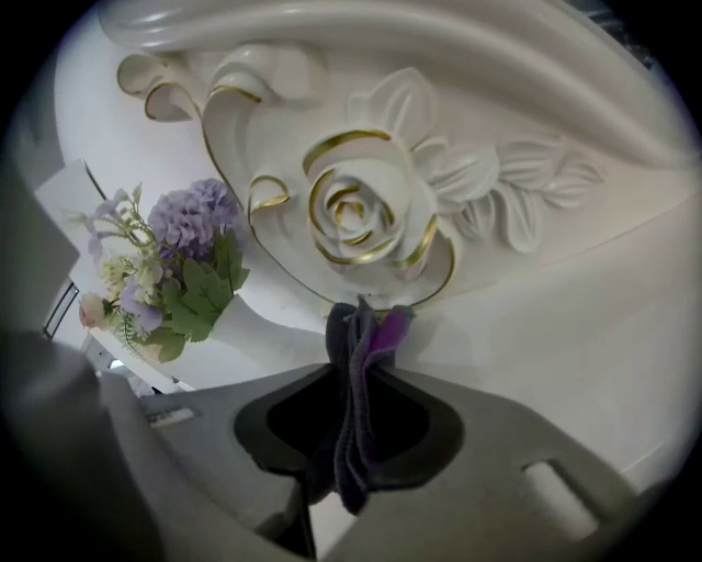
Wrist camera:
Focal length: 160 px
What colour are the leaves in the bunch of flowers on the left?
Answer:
The leaves are green.
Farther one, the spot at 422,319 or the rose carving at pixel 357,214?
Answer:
The spot at 422,319.
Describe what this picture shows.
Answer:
A gripper holds a folded dark cloth with a purple part in front of a white, gold-trimmed rose relief, with a bunch of flowers off to the left.
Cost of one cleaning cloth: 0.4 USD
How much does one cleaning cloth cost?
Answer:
One cleaning cloth costs 0.4 USD.
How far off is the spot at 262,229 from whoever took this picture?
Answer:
103 millimetres.
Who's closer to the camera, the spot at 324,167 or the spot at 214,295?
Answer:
The spot at 324,167.
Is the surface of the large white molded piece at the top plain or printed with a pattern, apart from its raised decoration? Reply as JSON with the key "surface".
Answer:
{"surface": "plain"}
